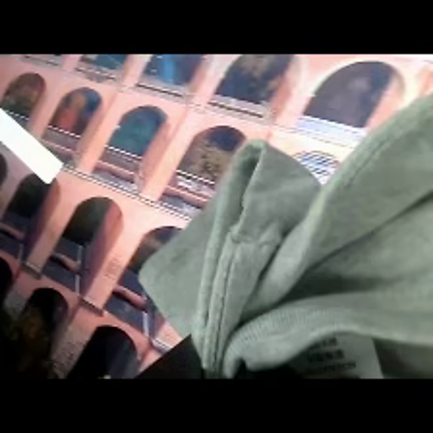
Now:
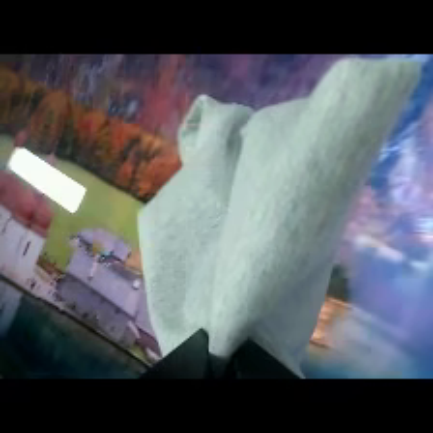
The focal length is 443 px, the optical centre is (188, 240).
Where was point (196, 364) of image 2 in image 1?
on the gripper
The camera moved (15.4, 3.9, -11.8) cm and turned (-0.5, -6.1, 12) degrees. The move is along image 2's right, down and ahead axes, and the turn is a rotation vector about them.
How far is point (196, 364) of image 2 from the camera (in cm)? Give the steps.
Same point in image 1: it moves with the camera, so can't triangulate
Estimated depth ~ 12.5 cm
